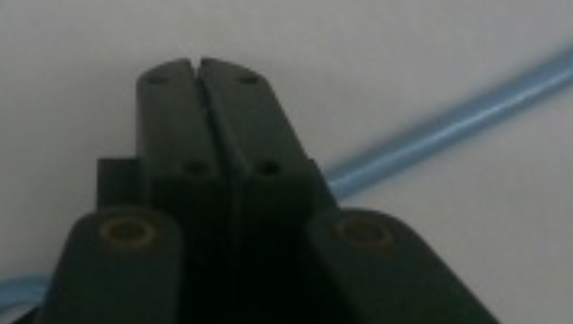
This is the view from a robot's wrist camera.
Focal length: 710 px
Depth to the surface at (21, 14), please.
(1) 0.226 m
(2) 0.109 m

2

How far back from the lens is the surface at (412, 76)?
(1) 0.073 m
(2) 0.113 m

2

Let me know how far beyond the surface at (221, 166) the surface at (98, 85) sits along the viewing direction.
(1) 0.018 m
(2) 0.036 m

2

What's the range from the camera to the surface at (30, 296)?
(1) 0.055 m
(2) 0.111 m

2

